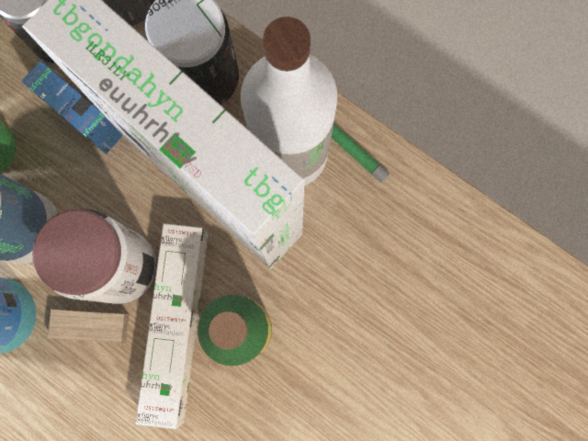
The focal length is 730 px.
The bottle located at (291, 98) has a depth from the camera of 521 millimeters.
The distance between the camera and the spot at (265, 397) comes out to 719 millimeters.
For the jar located at (93, 257) versus the block located at (88, 326), the deeper object is the block.
Looking at the spot at (313, 49) and the spot at (216, 99), the camera sits closer to the spot at (216, 99).
In camera coordinates, the spot at (444, 232) has a depth of 742 millimeters.
The spot at (16, 120) appears at a camera distance of 761 millimeters.
The jar located at (93, 257) and the spot at (460, 299) sit about 364 millimeters from each other.
Measured from the camera, the spot at (460, 299) is 732 millimeters away.
